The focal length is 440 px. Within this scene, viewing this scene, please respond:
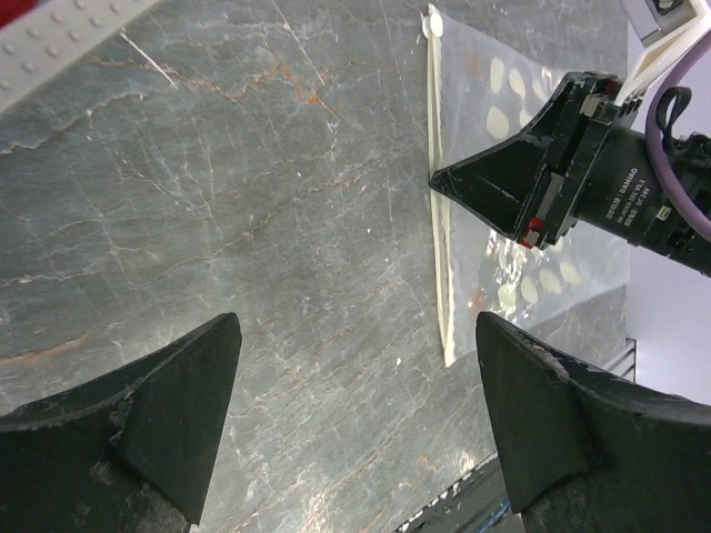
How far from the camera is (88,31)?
9.8 centimetres

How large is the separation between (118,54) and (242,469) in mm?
202

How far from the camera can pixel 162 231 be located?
0.628ft

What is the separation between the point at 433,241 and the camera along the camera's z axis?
33.0 cm

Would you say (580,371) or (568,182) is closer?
(580,371)

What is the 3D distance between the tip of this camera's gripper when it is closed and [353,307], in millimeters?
126

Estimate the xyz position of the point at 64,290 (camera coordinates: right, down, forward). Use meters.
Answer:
(-0.116, 0.010, 0.167)

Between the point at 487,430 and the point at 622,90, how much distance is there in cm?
30.2

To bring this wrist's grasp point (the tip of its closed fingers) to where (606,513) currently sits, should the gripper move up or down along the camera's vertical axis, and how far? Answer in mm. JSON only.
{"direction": "down", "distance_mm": 22}

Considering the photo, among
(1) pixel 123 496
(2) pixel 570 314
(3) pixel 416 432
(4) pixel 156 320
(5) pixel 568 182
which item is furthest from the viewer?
(2) pixel 570 314

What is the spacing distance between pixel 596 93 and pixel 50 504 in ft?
0.853

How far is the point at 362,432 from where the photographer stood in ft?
0.934

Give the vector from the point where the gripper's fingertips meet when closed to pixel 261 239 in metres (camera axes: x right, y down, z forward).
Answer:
(-0.050, -0.033, 0.078)

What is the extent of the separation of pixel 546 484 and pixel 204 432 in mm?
84

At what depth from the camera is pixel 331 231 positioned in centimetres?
25.9

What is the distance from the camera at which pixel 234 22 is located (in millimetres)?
211

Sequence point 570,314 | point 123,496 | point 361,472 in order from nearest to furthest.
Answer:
point 123,496
point 361,472
point 570,314

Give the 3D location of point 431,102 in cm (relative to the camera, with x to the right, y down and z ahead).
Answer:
(5.2, -12.2, 32.2)

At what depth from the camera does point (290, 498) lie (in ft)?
0.805

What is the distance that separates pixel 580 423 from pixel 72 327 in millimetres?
179

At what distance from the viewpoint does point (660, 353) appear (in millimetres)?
706

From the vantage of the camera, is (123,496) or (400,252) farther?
(400,252)

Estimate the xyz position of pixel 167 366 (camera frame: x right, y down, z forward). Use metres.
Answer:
(-0.043, 0.022, 0.096)

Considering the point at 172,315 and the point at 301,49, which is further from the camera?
the point at 301,49

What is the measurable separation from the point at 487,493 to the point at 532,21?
462mm

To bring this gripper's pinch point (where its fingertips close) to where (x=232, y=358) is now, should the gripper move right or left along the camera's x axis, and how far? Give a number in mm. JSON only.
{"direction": "left", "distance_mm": 39}

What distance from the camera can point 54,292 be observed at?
0.164 metres
